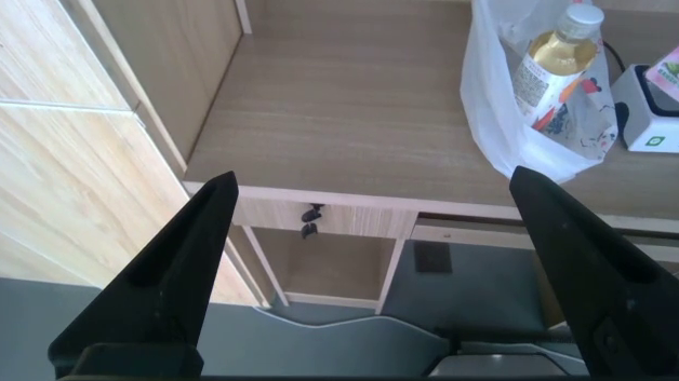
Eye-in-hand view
point (358, 17) range from camera (inches) = 27.2
dist point (10, 103) to point (156, 276) (inches) = 18.0
nearer item, point (156, 276) vs point (270, 355) = point (156, 276)
closest to lens, point (553, 261) or point (79, 57) = point (553, 261)
point (270, 355) distance from point (358, 17) (inches) = 35.2
point (10, 103) camera distance (inches) = 15.6
point (493, 312) depth (from camera) (inches) = 42.7
